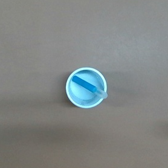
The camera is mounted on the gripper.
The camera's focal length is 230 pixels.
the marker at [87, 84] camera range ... 581 millimeters
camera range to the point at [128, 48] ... 601 millimeters
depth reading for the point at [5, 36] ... 604 millimeters
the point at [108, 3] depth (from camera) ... 594 millimeters
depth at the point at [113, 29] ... 598 millimeters
